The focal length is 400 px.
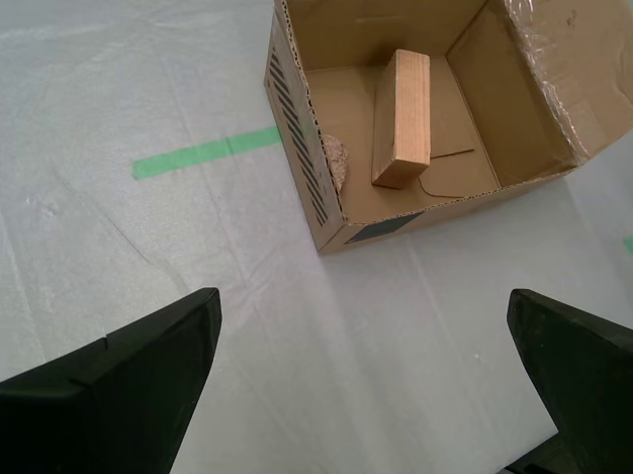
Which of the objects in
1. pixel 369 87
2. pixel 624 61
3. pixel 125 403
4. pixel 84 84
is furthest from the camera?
pixel 369 87

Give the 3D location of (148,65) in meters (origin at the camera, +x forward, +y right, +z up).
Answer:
(0.399, -0.168, 0.172)

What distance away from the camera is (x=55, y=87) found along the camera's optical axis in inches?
14.70

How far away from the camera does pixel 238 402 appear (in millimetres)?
338

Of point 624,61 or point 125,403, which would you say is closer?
point 125,403

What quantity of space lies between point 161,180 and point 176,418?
0.324 metres

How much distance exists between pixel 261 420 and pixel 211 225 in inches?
7.02

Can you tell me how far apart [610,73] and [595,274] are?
0.230 metres

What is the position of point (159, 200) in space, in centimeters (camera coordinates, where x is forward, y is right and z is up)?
(36.8, -14.4, 3.3)

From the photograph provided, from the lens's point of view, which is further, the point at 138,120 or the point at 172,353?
the point at 138,120

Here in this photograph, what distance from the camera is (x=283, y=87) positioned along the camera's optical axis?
0.343 meters

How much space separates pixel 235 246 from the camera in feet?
1.218

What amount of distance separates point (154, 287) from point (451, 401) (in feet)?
0.970

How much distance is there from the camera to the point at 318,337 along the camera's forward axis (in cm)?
36.5

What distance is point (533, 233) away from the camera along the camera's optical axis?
1.452ft

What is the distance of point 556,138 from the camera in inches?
14.21

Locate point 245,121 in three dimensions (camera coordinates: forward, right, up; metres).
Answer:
(0.405, -0.072, 0.117)

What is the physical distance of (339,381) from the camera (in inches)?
14.14

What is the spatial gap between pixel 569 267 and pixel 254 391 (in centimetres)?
37.1

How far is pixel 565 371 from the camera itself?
0.269ft

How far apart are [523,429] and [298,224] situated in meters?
0.301

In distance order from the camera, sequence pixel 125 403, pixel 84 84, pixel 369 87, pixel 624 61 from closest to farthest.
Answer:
pixel 125 403 < pixel 624 61 < pixel 84 84 < pixel 369 87
